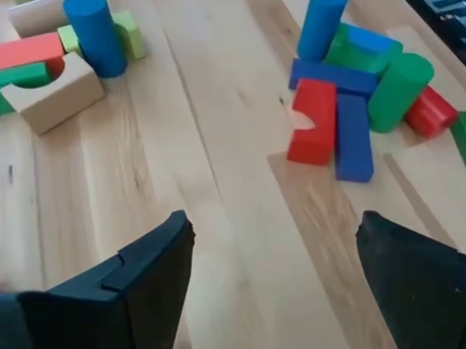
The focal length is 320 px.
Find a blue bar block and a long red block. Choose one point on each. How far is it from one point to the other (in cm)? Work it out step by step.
Blue bar block: at (87, 10), depth ~ 22.9 cm
Long red block: at (311, 148), depth ~ 23.3 cm
Offset across the image ~ 18.8 cm
Depth offset = 23.3 - 22.9 = 0.4 cm
Distance = sqrt(offset across the image**2 + depth offset**2) = sqrt(18.8**2 + 0.4**2) = 18.8 cm
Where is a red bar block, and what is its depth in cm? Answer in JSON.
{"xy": [431, 116], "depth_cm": 25.4}
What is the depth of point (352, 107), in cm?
26.2
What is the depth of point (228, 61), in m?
0.299
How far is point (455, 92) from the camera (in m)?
0.301
